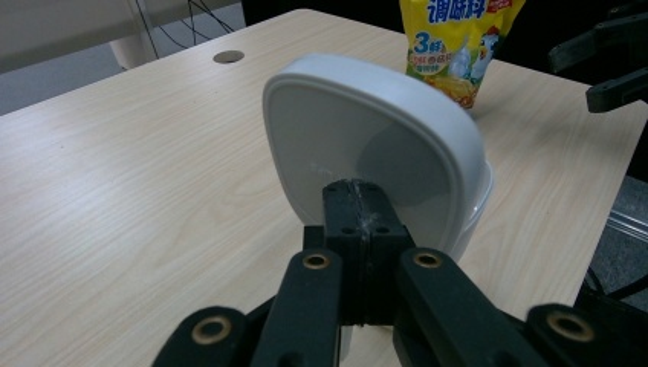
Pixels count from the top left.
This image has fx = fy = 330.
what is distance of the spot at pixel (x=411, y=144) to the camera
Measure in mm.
about 85 millimetres
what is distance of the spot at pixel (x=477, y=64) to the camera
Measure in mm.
about 337 millimetres
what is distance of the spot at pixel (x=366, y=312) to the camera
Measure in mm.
about 85 millimetres
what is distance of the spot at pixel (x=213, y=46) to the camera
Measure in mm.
about 554 millimetres
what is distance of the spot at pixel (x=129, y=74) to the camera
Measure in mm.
about 486 millimetres
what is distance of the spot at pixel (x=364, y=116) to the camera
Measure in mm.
about 87 millimetres
